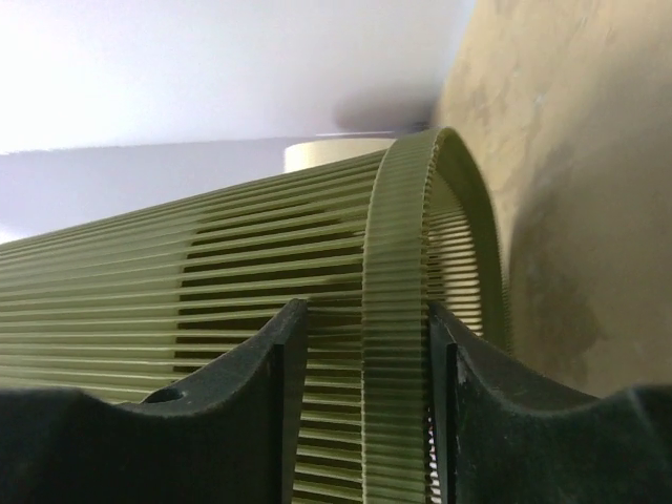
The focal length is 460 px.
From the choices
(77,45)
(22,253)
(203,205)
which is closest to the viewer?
(203,205)

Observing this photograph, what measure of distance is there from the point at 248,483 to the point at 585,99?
0.209 metres

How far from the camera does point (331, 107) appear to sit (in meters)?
0.727

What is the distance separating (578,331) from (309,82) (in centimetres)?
52.3

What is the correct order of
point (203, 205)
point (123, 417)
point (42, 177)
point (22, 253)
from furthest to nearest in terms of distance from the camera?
point (42, 177) → point (22, 253) → point (203, 205) → point (123, 417)

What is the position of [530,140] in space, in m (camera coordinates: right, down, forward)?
(0.120, -0.069, 0.272)

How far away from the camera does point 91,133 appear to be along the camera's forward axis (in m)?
0.839

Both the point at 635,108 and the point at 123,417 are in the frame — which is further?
the point at 635,108

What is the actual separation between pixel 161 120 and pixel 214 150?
134 millimetres

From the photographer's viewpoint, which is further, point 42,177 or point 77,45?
point 42,177

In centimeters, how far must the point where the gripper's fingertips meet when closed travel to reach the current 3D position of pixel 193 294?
6.4

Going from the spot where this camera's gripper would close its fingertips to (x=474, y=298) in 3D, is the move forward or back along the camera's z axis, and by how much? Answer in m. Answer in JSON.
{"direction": "forward", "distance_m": 0.111}

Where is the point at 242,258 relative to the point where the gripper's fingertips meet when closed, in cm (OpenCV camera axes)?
(-4.3, -1.5, 1.4)

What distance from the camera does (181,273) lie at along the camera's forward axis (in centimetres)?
17.5

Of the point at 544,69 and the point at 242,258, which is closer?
the point at 242,258

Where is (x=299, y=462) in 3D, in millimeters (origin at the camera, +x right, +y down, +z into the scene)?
(-11, 63, 136)

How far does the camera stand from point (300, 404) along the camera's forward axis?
0.130 m

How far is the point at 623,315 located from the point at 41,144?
1.016 m

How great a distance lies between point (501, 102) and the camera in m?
0.331

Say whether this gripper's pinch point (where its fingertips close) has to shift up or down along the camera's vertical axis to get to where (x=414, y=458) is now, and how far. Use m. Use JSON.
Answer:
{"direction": "down", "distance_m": 0.037}

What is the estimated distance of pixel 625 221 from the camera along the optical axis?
0.169 m

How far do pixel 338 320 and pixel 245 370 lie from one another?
0.056 metres

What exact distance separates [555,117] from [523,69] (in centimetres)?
6.5

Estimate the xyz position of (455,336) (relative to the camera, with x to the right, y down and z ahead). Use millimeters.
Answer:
(28, 20, 105)

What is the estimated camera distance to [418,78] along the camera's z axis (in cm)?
61.0

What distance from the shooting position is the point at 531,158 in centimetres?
27.0

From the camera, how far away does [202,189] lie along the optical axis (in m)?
0.899
